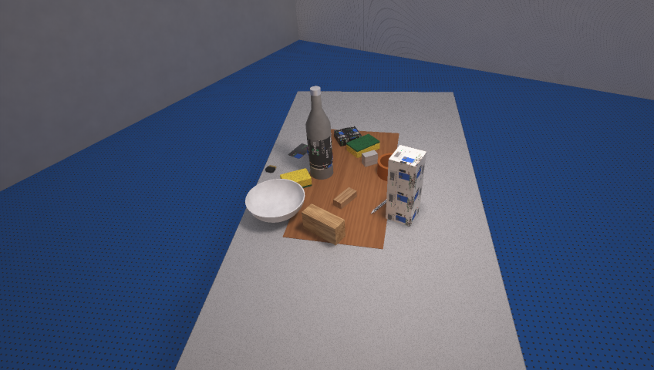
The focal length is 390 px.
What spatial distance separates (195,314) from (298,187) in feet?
2.950

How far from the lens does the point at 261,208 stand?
1.158 m

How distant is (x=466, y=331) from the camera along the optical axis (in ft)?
2.708

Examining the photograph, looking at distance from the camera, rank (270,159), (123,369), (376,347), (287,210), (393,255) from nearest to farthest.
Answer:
1. (376,347)
2. (393,255)
3. (287,210)
4. (270,159)
5. (123,369)

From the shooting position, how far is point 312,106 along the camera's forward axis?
113.1 centimetres

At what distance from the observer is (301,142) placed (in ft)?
4.759

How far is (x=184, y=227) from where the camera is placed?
2.116m

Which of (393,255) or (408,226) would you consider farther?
(408,226)

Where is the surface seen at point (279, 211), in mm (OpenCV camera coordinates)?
(-140, 79, 1149)

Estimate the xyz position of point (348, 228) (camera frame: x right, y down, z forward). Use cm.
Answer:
(5.9, 12.2, 108.3)

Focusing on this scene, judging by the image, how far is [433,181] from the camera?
1226 millimetres

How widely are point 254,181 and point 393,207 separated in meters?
1.487

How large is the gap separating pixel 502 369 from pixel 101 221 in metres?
2.171

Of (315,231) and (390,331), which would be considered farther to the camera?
(315,231)

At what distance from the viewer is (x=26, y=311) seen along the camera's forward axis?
5.727 feet

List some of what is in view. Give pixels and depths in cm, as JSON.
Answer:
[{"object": "bowl", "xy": [275, 200], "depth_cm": 118.9}, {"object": "sponge", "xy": [362, 145], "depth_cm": 135.2}]

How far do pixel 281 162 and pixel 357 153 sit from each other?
26.5 cm

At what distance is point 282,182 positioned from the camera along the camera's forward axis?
46.82 inches
